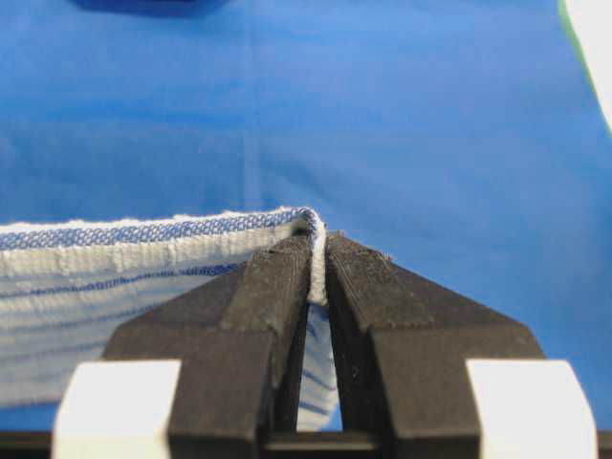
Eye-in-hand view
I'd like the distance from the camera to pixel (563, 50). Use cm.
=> 43.4 centimeters
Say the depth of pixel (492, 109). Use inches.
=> 15.8 inches
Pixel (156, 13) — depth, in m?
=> 0.405 meters
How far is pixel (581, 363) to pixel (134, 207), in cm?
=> 25.5 centimeters
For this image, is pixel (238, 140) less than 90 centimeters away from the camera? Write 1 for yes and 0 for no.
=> 1
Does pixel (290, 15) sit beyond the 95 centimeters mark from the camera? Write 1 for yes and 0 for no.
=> 0
